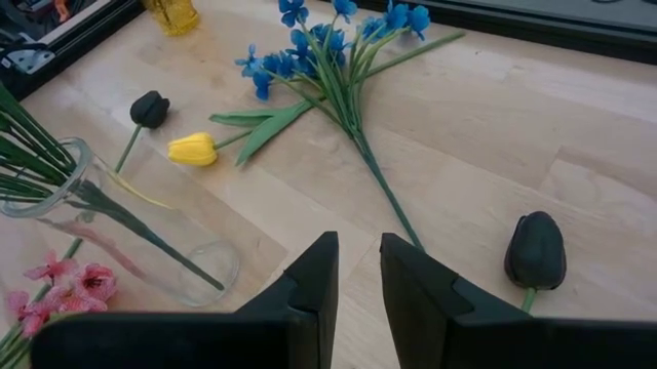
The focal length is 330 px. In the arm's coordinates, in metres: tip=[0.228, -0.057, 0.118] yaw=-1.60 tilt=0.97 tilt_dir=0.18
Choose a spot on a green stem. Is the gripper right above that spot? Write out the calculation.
Green stem: at (530, 295)
Going straight down, the gripper lands at: (407, 321)
Error right in the image ≈ 0.075 m
Error up in the image ≈ 0.009 m
Image right, in the arm's axes = (cos(yaw), sin(yaw)) = (cos(-1.60), sin(-1.60)) = (-0.029, -1.000)
Image up, in the arm's axes = (-sin(yaw), cos(yaw)) = (1.000, -0.029)
Move = error right * image right + error up * image up = 0.075 * (-0.029, -1.000) + 0.009 * (1.000, -0.029) = (0.007, -0.075) m
Goal = tip + move = (0.228, -0.057) + (0.007, -0.075) = (0.235, -0.132) m
Length of the move = sqrt(0.007^2 + (-0.075)^2) = 0.075 m
Lined up (within 0.02 m)? 0.075 >= 0.02, so no
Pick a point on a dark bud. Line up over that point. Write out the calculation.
Dark bud: at (535, 260)
Going straight down, the gripper lands at: (407, 321)
Error right in the image ≈ 0.079 m
Error up in the image ≈ 0.024 m
Image right, in the arm's axes = (cos(yaw), sin(yaw)) = (cos(-1.60), sin(-1.60)) = (-0.029, -1.000)
Image up, in the arm's axes = (-sin(yaw), cos(yaw)) = (1.000, -0.029)
Move = error right * image right + error up * image up = 0.079 * (-0.029, -1.000) + 0.024 * (1.000, -0.029) = (0.022, -0.080) m
Goal = tip + move = (0.228, -0.057) + (0.022, -0.080) = (0.250, -0.137) m
Length of the move = sqrt(0.022^2 + (-0.080)^2) = 0.083 m
Already lined up (within 0.02 m)? 0.083 >= 0.02, so no
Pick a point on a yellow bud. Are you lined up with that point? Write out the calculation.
Yellow bud: at (192, 152)
Going straight down, the gripper lands at: (407, 321)
Error right in the image ≈ -0.181 m
Error up in the image ≈ 0.158 m
Image right, in the arm's axes = (cos(yaw), sin(yaw)) = (cos(-1.60), sin(-1.60)) = (-0.029, -1.000)
Image up, in the arm's axes = (-sin(yaw), cos(yaw)) = (1.000, -0.029)
Move = error right * image right + error up * image up = -0.181 * (-0.029, -1.000) + 0.158 * (1.000, -0.029) = (0.163, 0.176) m
Goal = tip + move = (0.228, -0.057) + (0.163, 0.176) = (0.391, 0.119) m
Length of the move = sqrt(0.163^2 + 0.176^2) = 0.240 m
Lined up (within 0.02 m)? 0.240 >= 0.02, so no
